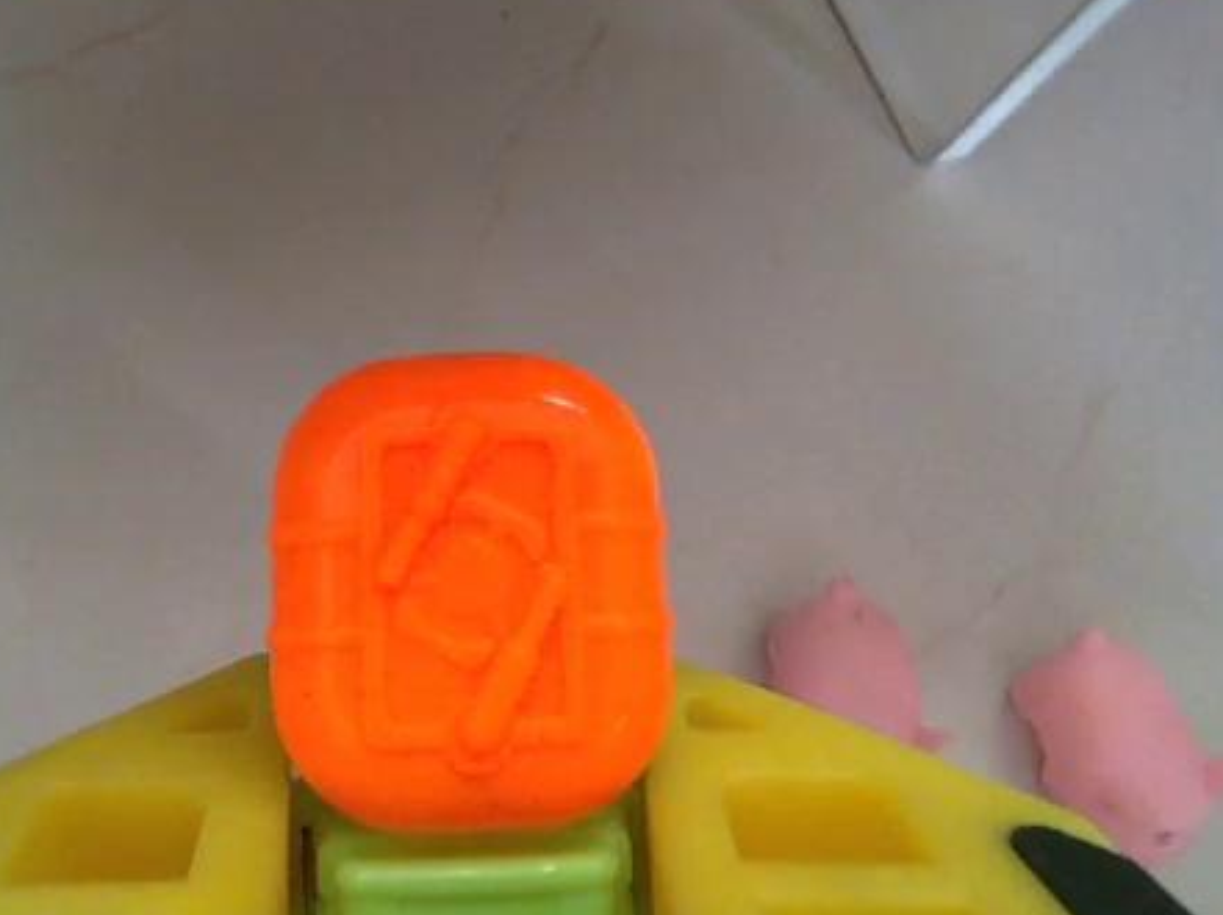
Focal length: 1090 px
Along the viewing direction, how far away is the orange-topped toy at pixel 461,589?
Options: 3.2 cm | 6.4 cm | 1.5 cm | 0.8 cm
6.4 cm
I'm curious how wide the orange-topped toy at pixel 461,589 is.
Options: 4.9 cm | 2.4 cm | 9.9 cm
2.4 cm
